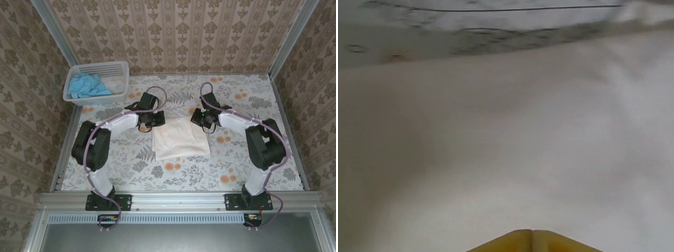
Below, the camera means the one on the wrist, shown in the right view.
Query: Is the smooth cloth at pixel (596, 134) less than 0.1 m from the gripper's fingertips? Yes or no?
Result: Yes.
